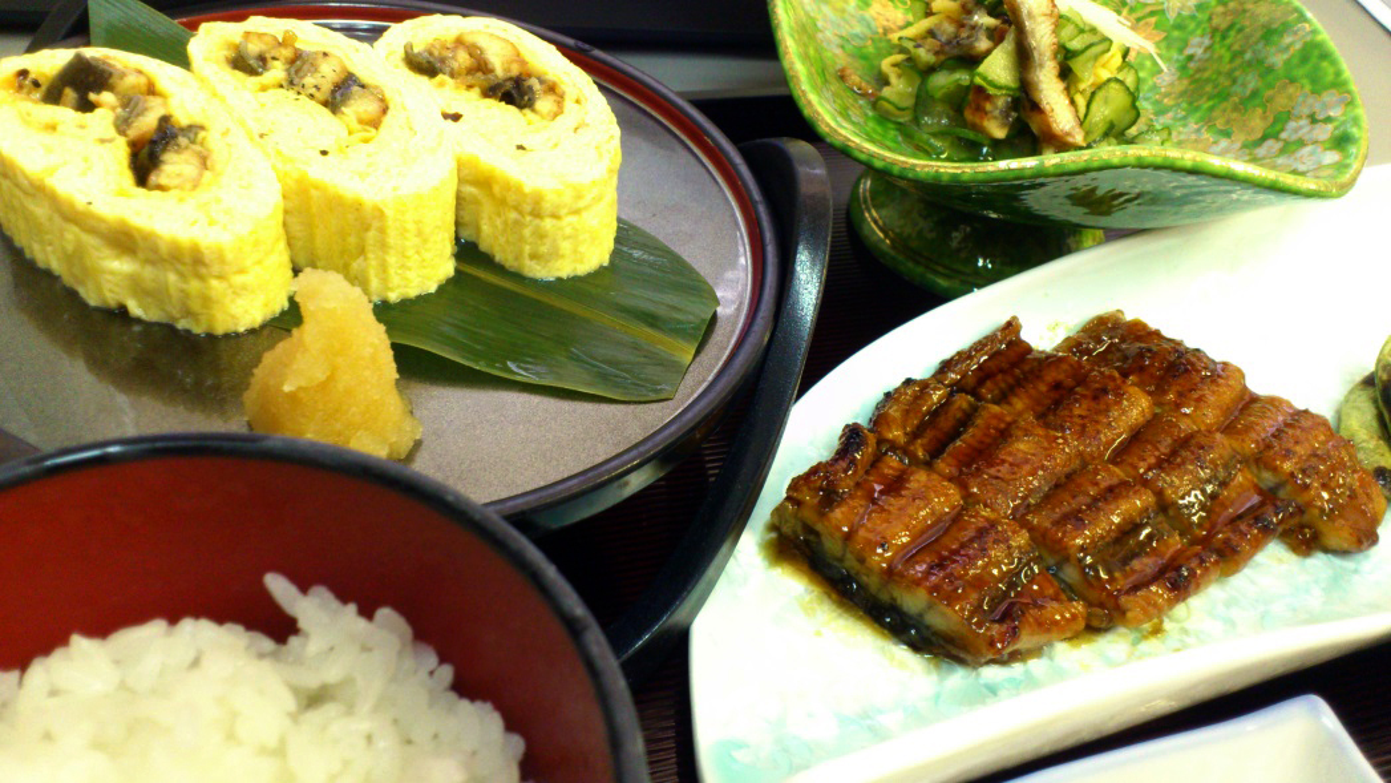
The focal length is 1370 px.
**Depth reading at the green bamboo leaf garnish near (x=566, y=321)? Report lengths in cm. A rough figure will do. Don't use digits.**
thirty-one centimetres

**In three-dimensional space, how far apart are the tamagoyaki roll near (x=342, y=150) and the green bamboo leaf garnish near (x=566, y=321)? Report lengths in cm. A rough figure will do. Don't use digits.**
six centimetres

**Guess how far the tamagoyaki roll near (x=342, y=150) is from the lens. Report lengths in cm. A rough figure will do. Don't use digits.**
thirty centimetres

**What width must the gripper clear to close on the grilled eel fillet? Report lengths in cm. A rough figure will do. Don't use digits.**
seven centimetres

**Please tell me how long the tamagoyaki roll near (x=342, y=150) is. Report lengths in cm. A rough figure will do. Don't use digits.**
seven centimetres

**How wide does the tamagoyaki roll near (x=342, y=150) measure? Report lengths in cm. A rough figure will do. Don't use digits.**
four centimetres

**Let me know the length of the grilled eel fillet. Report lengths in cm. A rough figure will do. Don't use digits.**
thirteen centimetres

